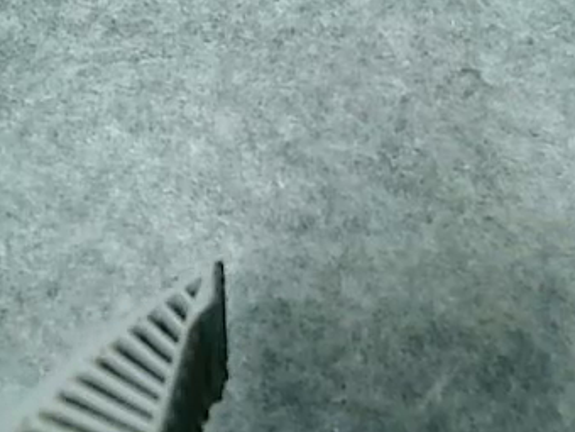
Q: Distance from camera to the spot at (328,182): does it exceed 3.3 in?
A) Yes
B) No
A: A) Yes
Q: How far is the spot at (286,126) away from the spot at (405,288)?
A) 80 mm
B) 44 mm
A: B) 44 mm
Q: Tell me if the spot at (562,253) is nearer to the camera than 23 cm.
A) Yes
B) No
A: A) Yes
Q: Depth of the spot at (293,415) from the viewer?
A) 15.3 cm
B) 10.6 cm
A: A) 15.3 cm
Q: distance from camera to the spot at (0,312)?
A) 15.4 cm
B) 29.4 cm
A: A) 15.4 cm
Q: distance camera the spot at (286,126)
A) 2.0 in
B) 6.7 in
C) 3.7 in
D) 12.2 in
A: B) 6.7 in
